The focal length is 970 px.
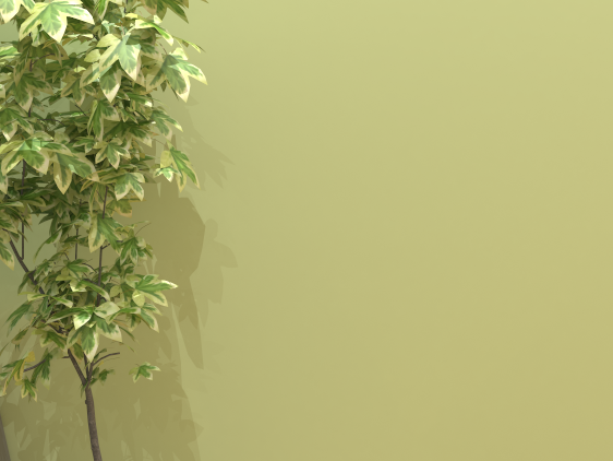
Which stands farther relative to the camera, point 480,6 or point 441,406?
point 441,406

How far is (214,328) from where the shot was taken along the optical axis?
2.64 m

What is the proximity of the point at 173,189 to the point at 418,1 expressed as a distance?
827mm

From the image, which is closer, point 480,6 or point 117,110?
point 117,110

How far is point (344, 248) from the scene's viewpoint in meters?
2.69

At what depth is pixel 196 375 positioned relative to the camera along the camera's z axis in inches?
104

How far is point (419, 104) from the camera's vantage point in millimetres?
2663

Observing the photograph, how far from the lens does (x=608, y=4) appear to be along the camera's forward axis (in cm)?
274

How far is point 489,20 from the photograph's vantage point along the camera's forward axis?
8.75 feet

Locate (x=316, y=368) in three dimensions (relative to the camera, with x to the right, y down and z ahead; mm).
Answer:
(29, 389, 2730)

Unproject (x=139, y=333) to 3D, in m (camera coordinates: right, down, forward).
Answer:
(-0.45, 0.28, 2.59)

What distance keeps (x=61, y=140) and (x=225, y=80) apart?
0.63 m

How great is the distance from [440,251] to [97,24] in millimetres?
1214

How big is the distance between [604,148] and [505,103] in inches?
13.2

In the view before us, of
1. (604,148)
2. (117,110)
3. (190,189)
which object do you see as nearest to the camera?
(117,110)

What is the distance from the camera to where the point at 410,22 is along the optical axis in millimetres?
2617

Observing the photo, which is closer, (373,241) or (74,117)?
(74,117)

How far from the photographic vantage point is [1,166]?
73.9 inches

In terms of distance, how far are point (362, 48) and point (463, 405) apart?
108 cm

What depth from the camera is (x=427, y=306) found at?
9.10 feet

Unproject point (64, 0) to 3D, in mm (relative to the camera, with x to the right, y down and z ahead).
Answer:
(-467, -443, 1848)

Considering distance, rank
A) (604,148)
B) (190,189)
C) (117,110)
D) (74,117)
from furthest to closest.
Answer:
(604,148), (190,189), (74,117), (117,110)

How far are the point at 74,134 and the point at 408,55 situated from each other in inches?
38.2
